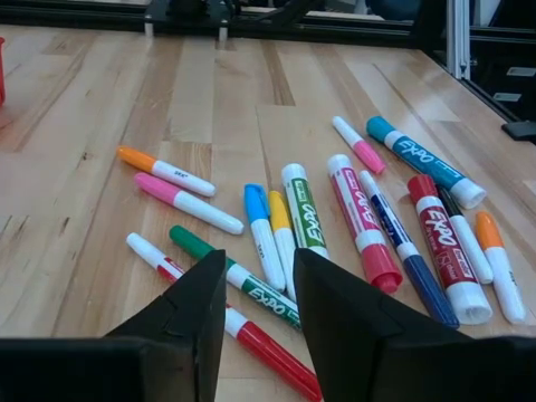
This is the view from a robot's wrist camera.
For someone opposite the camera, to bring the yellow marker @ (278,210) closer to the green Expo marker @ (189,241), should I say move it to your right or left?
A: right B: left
A
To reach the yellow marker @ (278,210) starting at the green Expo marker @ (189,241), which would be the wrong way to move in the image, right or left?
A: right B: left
B
